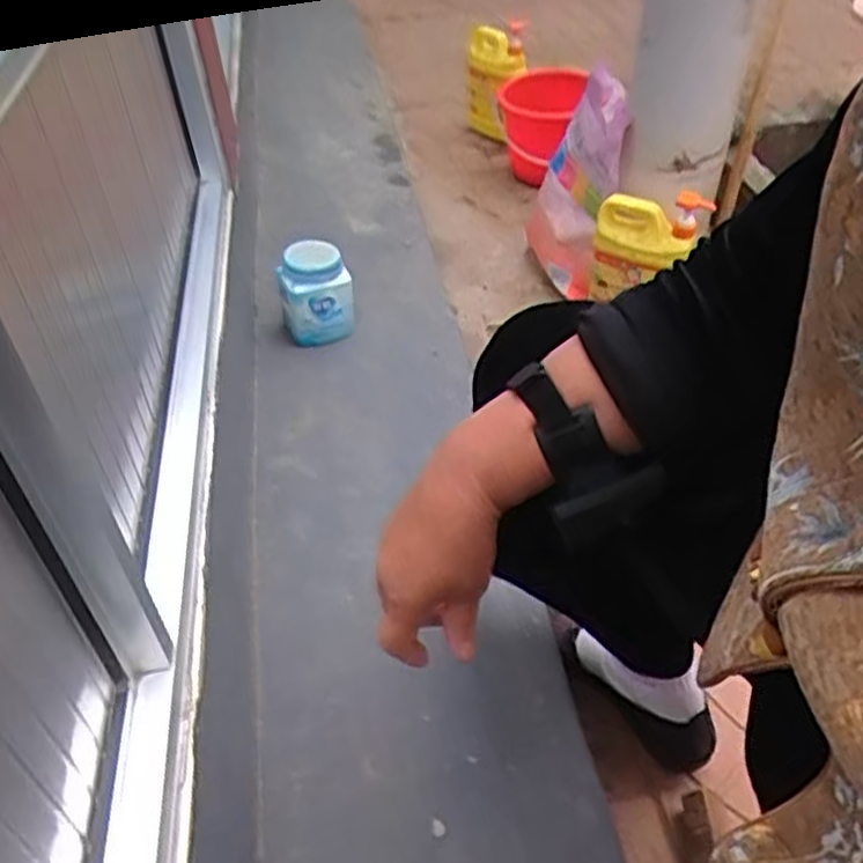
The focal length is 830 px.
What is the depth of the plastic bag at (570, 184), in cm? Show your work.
Edge pixels: (609, 73), (550, 282)
True size: about 38.6 cm
Size in the image = sqrt((609 - 550)^2 + (282 - 73)^2) = 217 px
Depth = focal length * true size / size in the image = 830 * 38.6 / 217 = 147.6 cm
